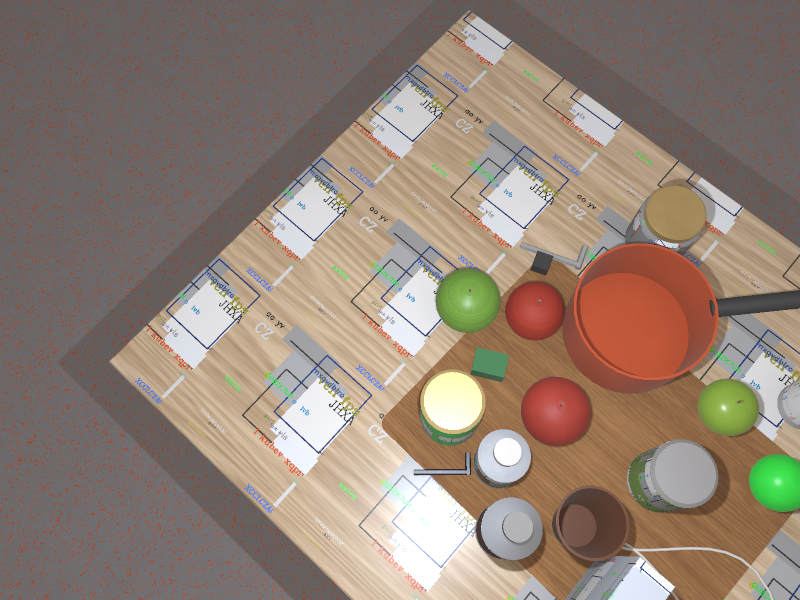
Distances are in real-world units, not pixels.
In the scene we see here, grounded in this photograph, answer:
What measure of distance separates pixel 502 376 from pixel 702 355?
0.236 m

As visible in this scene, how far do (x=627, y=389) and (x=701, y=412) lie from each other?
0.296 feet

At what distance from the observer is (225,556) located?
155.2 cm

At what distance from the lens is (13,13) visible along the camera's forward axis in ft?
6.433

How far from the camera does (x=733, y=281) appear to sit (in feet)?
3.411

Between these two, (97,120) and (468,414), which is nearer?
(468,414)

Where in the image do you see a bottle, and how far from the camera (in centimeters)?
(509,529), 78.8 centimeters

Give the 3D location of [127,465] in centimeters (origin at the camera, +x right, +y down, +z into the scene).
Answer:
(-56.0, 34.0, 161.2)

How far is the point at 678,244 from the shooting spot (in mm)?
969

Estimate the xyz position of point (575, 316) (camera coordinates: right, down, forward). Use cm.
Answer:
(20.8, 2.0, 92.9)

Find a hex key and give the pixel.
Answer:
(558, 257)

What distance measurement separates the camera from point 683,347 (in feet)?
3.306

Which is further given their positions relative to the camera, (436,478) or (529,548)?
(436,478)

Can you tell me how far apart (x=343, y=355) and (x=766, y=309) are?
51.8cm

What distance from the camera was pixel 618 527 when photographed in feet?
2.863

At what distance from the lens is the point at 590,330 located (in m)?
1.018

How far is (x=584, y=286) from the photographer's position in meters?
1.036

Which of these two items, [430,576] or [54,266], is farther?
[54,266]

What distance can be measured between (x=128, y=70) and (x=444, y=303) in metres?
1.299
